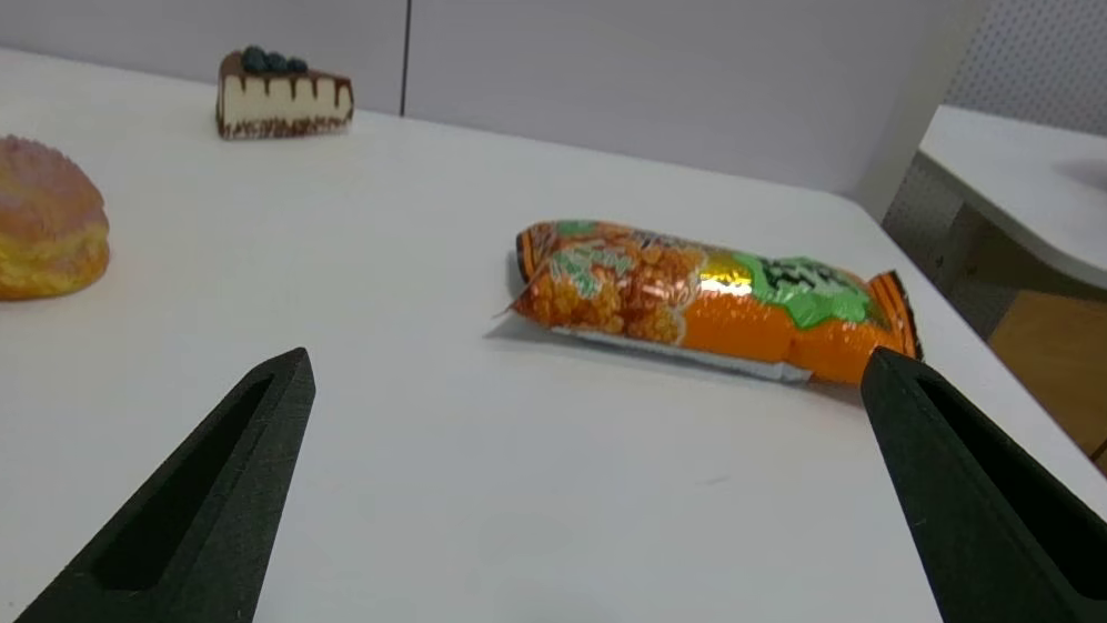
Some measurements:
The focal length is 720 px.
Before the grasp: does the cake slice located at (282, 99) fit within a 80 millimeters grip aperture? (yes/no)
Yes.
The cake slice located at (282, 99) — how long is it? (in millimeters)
I'd say 92 millimeters.
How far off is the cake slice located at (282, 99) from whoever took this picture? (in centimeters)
I'd estimate 50.6 centimeters.
